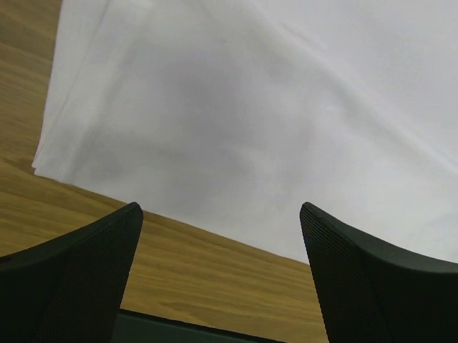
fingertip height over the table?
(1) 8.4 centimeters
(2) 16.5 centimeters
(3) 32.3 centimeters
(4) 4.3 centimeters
4

